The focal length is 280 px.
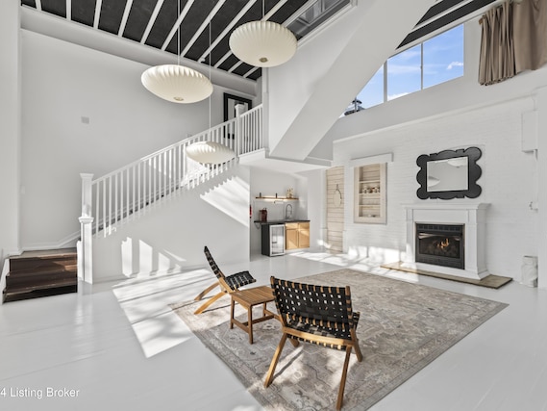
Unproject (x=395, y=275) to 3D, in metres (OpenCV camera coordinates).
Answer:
(2.50, 1.44, 5.69)

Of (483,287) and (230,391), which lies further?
(483,287)

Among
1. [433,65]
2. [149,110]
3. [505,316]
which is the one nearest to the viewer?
[505,316]

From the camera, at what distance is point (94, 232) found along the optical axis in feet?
19.1

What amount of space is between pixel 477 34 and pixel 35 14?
893cm

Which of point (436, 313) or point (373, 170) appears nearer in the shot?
point (436, 313)

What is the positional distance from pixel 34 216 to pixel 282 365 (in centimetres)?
591

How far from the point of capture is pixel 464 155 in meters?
5.84

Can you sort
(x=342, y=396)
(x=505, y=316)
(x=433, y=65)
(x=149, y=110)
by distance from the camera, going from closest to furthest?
(x=342, y=396) → (x=505, y=316) → (x=433, y=65) → (x=149, y=110)

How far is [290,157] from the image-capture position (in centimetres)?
633

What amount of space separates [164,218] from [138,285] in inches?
56.9

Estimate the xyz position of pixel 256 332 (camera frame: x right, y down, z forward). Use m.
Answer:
(-0.19, 1.42, 3.14)

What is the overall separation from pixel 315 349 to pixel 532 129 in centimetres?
533

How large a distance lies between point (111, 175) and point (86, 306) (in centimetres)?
241

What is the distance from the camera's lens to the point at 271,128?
5.97 m

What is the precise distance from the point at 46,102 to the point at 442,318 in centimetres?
801

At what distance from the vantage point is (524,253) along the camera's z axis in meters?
5.09

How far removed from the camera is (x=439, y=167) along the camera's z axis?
20.4ft

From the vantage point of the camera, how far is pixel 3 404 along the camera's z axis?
2040 millimetres

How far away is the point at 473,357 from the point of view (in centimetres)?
259

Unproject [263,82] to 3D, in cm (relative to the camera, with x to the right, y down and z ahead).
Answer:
(-20, -269, 613)

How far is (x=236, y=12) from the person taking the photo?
19.1 ft

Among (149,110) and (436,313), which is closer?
(436,313)
